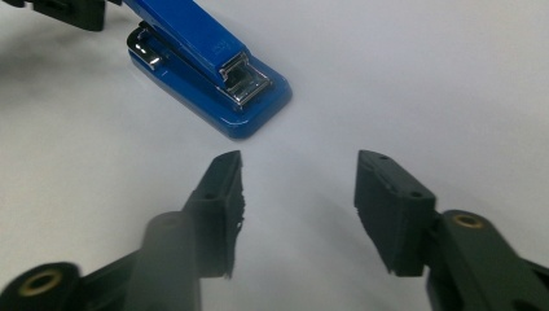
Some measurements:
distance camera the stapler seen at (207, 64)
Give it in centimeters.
roughly 15.2 cm
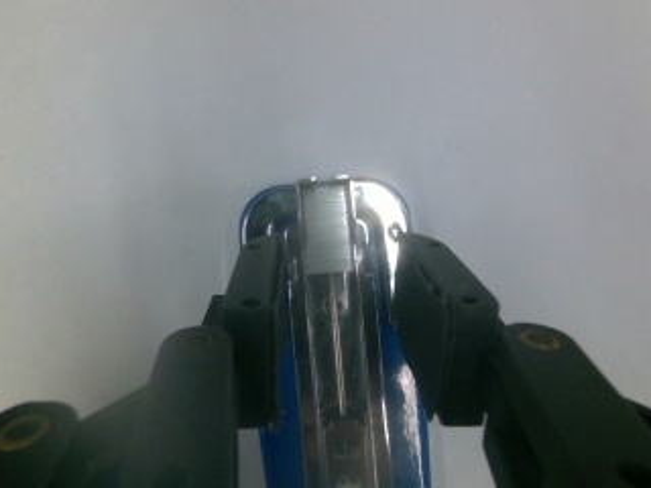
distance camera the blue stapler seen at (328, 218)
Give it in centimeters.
roughly 10.4 cm
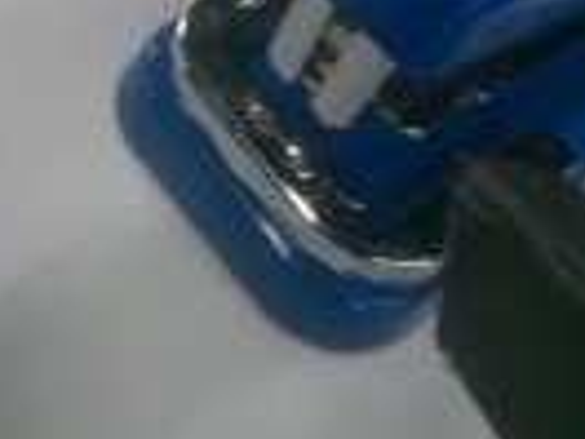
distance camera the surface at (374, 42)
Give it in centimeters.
roughly 11.3 cm
